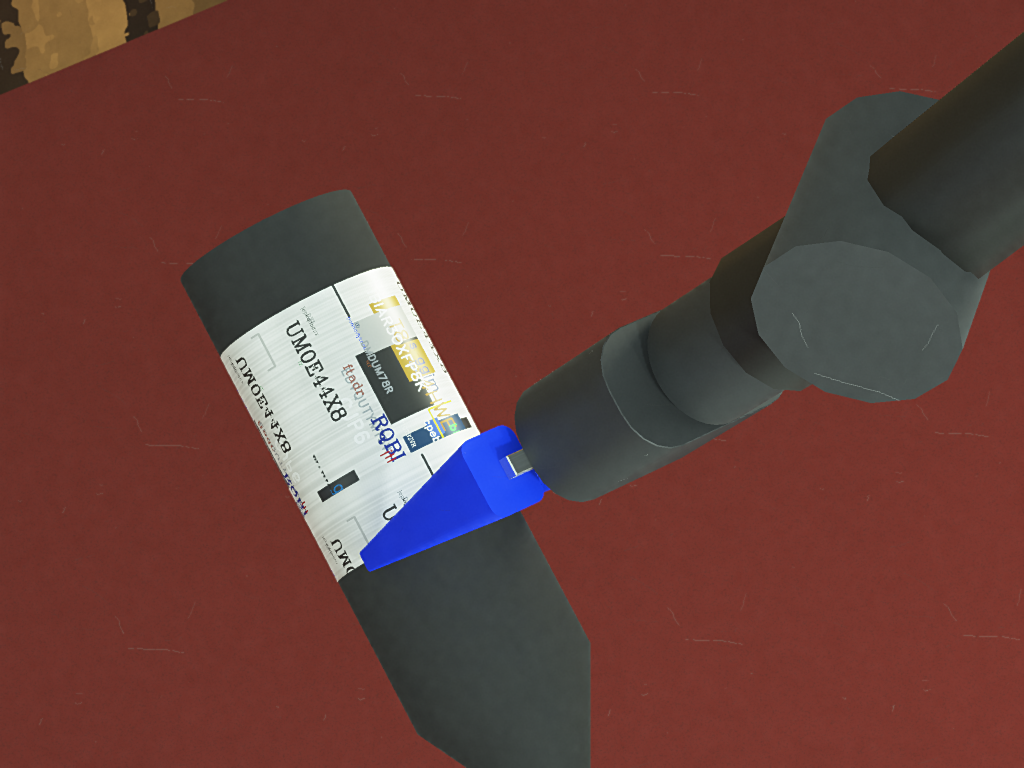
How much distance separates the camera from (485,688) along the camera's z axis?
4.750ft

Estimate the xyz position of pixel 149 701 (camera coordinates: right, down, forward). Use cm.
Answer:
(-30.5, 26.7, 278.5)

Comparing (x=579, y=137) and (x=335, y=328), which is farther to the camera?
(x=579, y=137)

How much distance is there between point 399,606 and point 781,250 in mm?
314

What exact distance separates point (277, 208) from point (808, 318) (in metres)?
2.004

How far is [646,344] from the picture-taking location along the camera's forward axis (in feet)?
4.387

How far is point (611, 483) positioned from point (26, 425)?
172.6 centimetres

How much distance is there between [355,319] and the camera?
57.80 inches

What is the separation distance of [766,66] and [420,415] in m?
1.937

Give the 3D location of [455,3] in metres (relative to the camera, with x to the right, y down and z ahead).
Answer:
(-0.058, -0.393, 3.424)

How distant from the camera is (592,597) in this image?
2.861 meters

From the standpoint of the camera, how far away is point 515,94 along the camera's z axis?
10.903ft

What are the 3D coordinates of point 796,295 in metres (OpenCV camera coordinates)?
(0.106, -0.033, 1.232)

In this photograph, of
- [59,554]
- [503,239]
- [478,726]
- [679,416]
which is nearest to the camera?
[679,416]

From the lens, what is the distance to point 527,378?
304.6 centimetres

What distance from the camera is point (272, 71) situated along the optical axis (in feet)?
10.994

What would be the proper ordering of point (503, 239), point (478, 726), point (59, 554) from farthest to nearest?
point (503, 239) > point (59, 554) > point (478, 726)

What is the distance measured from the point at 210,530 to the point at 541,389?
1594mm

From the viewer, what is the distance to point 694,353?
1310 mm

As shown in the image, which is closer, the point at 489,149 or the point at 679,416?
the point at 679,416

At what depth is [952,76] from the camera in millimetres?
3337

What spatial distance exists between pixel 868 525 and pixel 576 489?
158.8 centimetres
